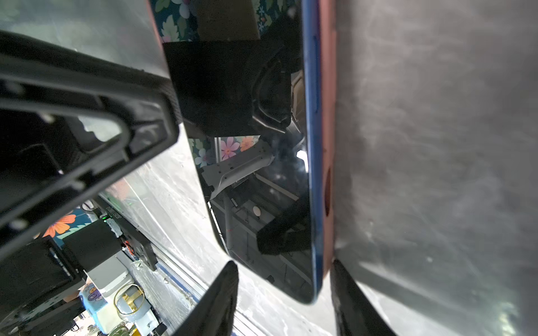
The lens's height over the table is 6.7 cm.
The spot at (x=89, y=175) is 5.5 cm above the table.
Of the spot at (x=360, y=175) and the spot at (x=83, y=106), the spot at (x=360, y=175) is lower.
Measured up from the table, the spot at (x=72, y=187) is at 5.9 cm.
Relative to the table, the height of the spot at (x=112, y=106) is 4.4 cm.
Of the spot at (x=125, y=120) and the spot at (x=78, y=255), the spot at (x=78, y=255) is higher.
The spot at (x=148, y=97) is 3.7 cm above the table.
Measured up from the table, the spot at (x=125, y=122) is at 4.4 cm.
